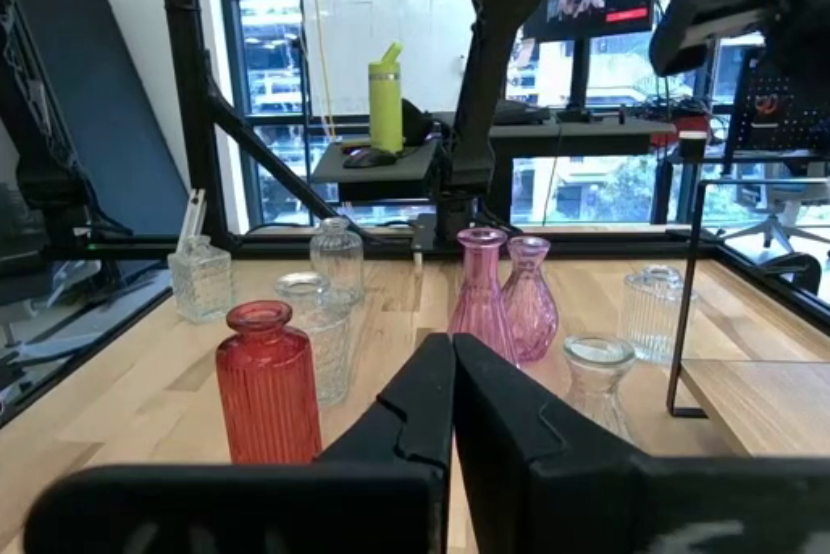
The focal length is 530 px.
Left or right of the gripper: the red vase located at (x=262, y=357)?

It's left for the red vase located at (x=262, y=357).

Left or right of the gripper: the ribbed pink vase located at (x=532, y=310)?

I'm going with right.

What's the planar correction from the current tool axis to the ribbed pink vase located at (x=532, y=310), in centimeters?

It's 10.1cm to the right and 14.7cm down.

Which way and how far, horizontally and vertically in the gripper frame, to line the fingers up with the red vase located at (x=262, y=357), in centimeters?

You'd move 8.6cm to the left and 8.6cm down.

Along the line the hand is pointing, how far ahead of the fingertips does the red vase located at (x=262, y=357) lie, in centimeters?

About 14.3cm along the axis.

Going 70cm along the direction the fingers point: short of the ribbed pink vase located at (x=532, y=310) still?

No.

